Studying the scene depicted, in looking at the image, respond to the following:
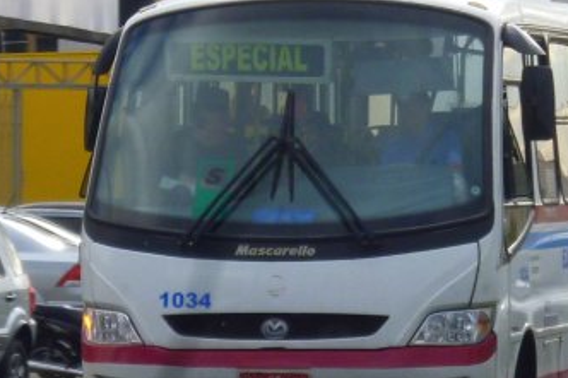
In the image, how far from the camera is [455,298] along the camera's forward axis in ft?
44.4

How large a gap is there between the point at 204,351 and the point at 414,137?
1676 mm

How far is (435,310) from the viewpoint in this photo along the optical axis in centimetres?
1350

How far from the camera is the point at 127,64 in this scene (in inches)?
568

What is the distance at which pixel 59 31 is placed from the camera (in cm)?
3399

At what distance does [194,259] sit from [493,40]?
84.2 inches

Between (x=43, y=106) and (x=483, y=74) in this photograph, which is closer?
(x=483, y=74)

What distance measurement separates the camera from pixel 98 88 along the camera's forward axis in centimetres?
1464

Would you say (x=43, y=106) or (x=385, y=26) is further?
(x=43, y=106)

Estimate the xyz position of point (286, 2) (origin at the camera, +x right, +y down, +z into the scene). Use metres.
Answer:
(0.02, -1.07, 14.28)

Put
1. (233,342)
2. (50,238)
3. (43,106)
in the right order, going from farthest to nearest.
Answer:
1. (43,106)
2. (50,238)
3. (233,342)

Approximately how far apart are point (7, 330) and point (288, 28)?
265 inches

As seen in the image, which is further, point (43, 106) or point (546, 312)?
point (43, 106)

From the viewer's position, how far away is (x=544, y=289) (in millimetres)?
15054

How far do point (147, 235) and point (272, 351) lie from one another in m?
0.99

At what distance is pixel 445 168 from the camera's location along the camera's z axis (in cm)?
1382

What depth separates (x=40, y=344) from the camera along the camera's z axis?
23.2m

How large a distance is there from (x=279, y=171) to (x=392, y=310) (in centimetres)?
105

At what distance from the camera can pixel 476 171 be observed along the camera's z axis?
45.4ft

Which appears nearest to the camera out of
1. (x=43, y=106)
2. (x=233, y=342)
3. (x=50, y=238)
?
(x=233, y=342)

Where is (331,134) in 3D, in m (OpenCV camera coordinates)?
(0.26, -0.31, 13.93)

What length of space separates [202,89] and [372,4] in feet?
3.56

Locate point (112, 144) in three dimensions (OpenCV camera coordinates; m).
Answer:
(-0.98, -0.25, 14.26)
